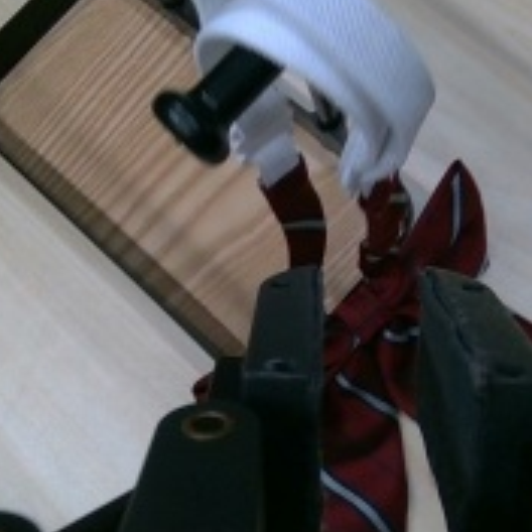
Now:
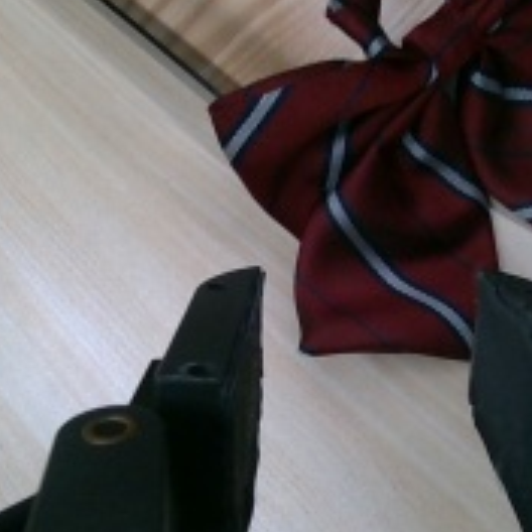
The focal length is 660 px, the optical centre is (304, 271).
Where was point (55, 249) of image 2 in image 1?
[52, 431]
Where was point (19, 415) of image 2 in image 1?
out of view
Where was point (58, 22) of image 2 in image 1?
[52, 232]
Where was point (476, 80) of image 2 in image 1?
[387, 335]
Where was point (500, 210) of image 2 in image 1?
[406, 419]
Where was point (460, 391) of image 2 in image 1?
out of view
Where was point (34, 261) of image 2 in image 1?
[33, 441]
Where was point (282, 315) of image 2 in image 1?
hidden
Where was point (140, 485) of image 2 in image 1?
on the gripper
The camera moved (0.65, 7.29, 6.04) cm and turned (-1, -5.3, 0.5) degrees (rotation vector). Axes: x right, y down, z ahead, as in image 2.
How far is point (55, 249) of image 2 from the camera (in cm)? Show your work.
Same point in image 1: (52, 431)
Lens distortion: small
Corrected for the turn = (52, 431) rotated by (1, 5.3, -0.5) degrees = (122, 416)
Shift in y = 416 - 249 = 167 px
Pixels from centre = 416 - 271 = 145 px
Depth = (focal length · move down - pixels from centre · move ahead) / shift = (660 · 7.29 - 145 · 6.04) / 167 = (4811.4 - 875.8) / 167 = 3935.6 / 167 = 23.6 cm
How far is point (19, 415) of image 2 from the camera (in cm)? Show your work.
Same point in image 1: out of view, so can't triangulate
Depth ≈ 22.3 cm
